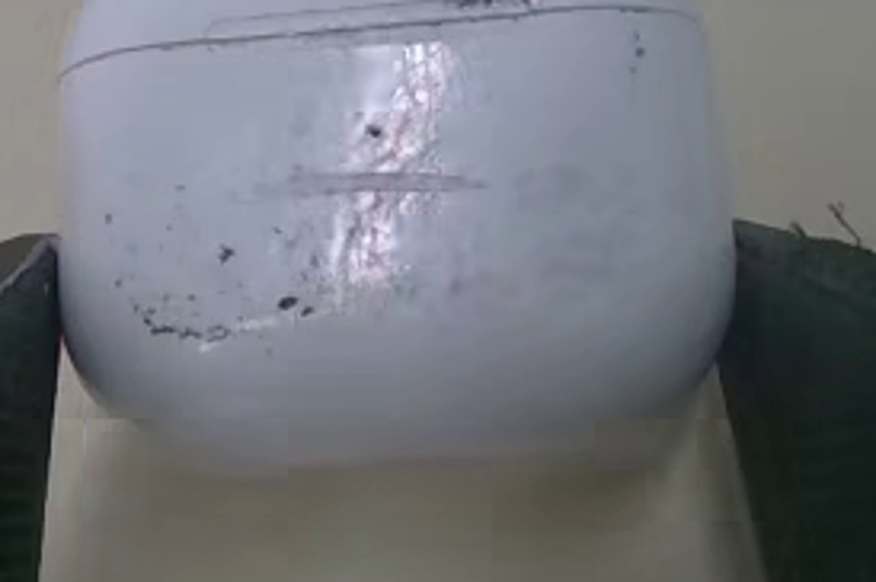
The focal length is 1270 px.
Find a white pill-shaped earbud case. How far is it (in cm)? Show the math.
Position in the image: (398, 177)
Opposite edges: (64, 197), (722, 165)
Apparent size = sqrt((722 - 64)^2 + (197 - 165)^2) = 659 px
Physical size: about 4.8 cm
Depth = focal length * physical size / apparent size = 1270 * 4.8 / 659 = 9.3 cm
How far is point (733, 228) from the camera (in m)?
0.09
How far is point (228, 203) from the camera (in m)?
0.09
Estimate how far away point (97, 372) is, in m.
0.09
